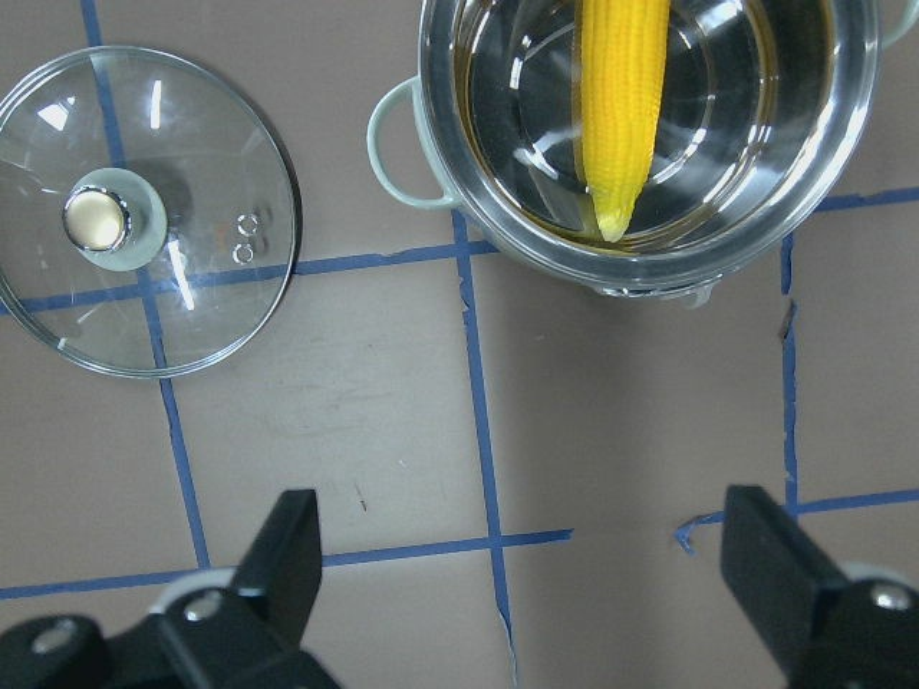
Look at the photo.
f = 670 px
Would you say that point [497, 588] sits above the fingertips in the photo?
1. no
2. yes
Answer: 1
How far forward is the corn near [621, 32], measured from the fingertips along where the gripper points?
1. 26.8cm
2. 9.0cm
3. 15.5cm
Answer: 1
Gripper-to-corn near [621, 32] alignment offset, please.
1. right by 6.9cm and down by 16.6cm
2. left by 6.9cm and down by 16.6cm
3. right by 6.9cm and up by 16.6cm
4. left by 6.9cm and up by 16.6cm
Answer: 3
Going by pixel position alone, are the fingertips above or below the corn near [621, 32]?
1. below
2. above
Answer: 1
